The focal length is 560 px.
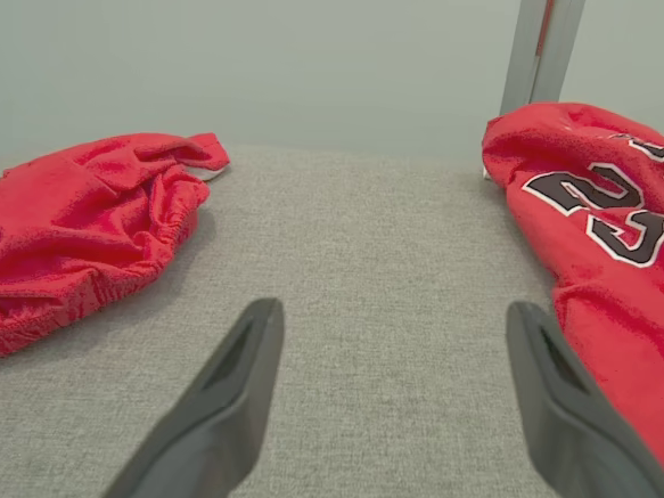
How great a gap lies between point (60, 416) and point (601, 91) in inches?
29.41

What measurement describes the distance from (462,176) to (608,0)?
0.427 meters

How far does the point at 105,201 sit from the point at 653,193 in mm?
301

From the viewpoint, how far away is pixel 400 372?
24.5 cm

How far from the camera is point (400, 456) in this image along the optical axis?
0.210m

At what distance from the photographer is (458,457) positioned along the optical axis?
0.209 metres

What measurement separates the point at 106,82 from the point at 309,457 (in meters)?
0.701

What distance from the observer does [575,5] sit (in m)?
0.687

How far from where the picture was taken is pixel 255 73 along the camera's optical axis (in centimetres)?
75.5

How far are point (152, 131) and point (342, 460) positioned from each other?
2.261 feet

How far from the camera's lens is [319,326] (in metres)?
0.269

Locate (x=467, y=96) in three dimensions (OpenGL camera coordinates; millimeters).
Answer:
(183, 205, -750)

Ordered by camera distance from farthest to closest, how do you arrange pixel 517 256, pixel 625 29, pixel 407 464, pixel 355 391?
pixel 625 29 → pixel 517 256 → pixel 355 391 → pixel 407 464

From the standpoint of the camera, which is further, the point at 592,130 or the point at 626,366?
the point at 592,130

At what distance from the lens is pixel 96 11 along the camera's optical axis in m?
0.729

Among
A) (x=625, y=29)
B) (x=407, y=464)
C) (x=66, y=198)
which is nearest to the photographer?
(x=407, y=464)

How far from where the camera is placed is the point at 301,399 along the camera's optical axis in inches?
9.14

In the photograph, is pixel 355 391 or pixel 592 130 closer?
pixel 355 391

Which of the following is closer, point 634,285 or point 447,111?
point 634,285

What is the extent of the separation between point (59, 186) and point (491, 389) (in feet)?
0.726

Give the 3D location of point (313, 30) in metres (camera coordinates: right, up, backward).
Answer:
(-0.021, 0.275, -0.722)

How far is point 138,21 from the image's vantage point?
733 mm

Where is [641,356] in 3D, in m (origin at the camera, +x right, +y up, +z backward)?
(0.134, -0.046, -0.227)
